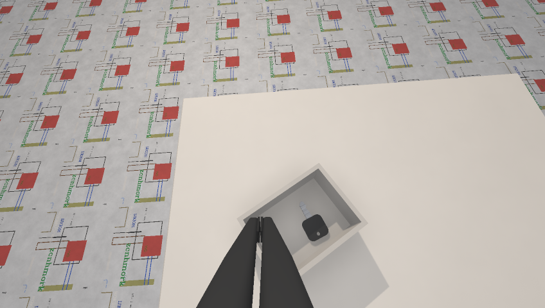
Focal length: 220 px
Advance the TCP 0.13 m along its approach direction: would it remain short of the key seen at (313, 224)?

No.

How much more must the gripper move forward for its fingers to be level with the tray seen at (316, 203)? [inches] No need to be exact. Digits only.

3

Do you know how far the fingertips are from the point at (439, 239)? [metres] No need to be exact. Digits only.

0.21

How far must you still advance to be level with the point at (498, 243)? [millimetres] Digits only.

38

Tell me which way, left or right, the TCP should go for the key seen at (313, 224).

right

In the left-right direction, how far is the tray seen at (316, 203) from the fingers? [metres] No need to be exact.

right: 0.06

